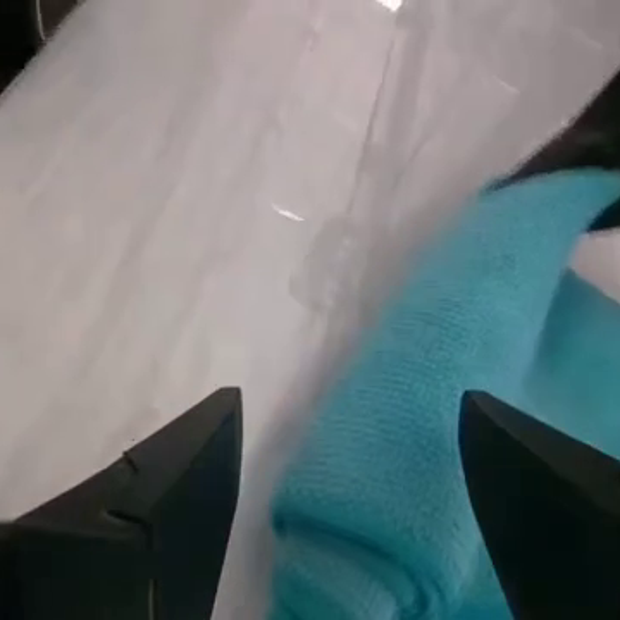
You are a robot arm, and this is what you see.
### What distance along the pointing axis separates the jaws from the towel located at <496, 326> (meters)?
about 0.049 m

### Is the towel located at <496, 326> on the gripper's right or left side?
right

